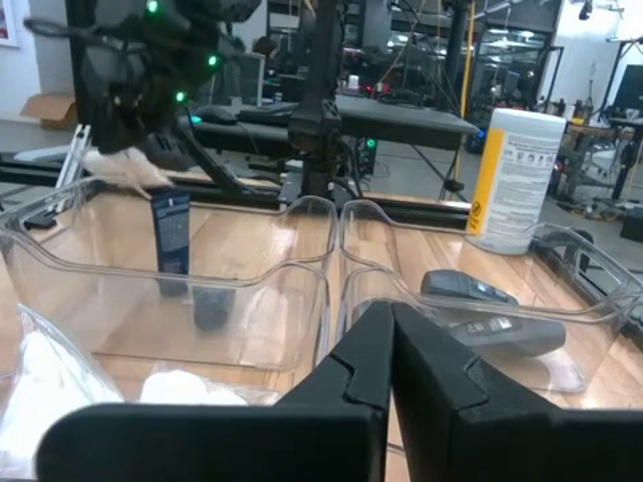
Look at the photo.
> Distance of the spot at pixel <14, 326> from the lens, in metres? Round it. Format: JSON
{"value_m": 0.40}
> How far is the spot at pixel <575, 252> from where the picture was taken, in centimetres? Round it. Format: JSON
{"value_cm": 58}
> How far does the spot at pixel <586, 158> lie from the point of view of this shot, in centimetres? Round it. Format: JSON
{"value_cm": 446}
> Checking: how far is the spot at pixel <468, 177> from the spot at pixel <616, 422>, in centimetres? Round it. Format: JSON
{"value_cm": 144}
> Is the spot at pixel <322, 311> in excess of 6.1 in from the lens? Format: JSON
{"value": true}
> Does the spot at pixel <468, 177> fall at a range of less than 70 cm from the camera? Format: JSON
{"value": false}
